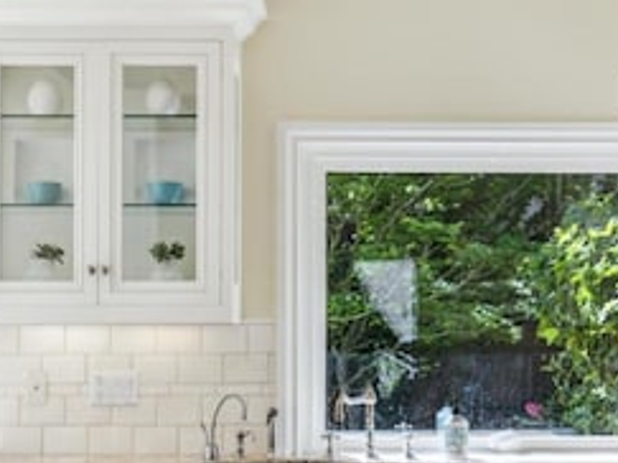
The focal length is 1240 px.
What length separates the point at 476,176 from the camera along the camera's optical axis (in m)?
4.38

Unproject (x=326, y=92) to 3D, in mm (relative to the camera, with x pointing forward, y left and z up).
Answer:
(4339, -64, 477)

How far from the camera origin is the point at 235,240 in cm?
407

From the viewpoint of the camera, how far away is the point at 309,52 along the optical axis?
4.34m

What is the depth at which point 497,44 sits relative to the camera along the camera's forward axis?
4314mm

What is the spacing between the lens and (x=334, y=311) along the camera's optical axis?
4.38m

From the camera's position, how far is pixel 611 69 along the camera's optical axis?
429 centimetres

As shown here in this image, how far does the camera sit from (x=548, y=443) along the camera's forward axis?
14.1ft

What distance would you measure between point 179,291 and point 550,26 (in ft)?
5.15

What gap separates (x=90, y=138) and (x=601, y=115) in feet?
5.67

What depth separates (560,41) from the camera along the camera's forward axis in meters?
4.30

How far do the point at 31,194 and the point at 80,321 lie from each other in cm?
44

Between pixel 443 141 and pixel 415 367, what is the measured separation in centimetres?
80

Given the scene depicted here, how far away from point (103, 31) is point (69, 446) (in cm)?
139

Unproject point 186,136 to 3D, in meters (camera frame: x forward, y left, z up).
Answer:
(4.08, 0.39, 0.31)

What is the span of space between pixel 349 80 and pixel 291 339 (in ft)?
3.02

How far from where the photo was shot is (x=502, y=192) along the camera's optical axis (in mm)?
4375

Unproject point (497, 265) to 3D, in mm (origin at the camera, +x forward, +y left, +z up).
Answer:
(4393, -671, -123)
